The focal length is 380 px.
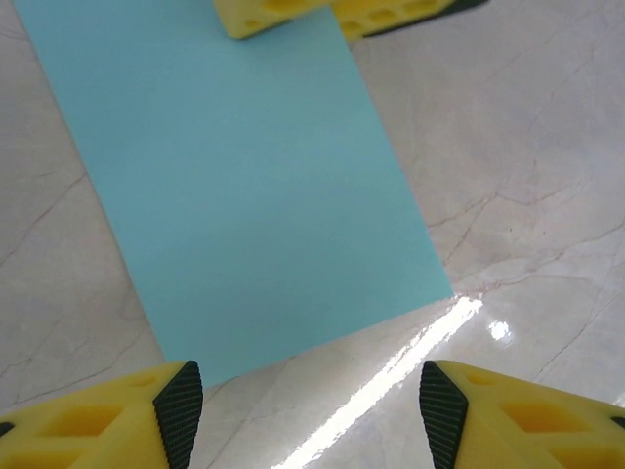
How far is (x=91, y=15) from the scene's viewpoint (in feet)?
0.450

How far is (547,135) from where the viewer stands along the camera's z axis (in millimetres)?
167

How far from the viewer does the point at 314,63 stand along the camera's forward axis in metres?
0.119

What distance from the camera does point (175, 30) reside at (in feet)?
0.429

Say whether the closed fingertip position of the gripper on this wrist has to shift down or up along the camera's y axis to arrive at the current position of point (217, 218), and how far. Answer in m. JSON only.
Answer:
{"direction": "up", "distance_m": 0.041}

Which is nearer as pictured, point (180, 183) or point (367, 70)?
point (180, 183)

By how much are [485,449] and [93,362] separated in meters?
0.124

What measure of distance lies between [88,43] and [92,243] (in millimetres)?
72

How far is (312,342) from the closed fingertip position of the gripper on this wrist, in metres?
0.035

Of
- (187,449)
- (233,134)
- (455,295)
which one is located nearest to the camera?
(187,449)

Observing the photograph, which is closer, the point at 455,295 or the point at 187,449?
the point at 187,449

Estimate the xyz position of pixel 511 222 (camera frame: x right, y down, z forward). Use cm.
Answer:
(8.6, -0.6, 16.1)

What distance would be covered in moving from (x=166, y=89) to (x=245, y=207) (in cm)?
5.0

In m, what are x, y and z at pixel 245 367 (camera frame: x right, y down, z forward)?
(-0.021, 0.046, 0.132)

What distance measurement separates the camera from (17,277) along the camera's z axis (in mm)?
129

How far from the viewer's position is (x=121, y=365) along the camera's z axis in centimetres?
13.2

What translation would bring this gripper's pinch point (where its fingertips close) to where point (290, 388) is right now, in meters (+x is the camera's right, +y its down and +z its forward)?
(-0.007, 0.021, 0.048)

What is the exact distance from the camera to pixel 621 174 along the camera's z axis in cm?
17.2

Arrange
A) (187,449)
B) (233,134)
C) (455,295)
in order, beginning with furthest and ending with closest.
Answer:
(455,295), (233,134), (187,449)

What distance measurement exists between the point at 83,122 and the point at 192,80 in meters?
0.043

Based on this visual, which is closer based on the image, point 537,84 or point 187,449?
point 187,449

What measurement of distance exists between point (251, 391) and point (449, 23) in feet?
0.556

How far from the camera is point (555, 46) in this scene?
17.0 cm

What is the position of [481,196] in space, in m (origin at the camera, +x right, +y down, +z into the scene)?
(0.073, -0.016, 0.159)

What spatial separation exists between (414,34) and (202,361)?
0.504 feet

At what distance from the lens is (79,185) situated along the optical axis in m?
0.134

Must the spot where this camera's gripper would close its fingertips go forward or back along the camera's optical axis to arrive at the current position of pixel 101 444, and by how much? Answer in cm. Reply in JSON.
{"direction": "back", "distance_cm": 3.6}
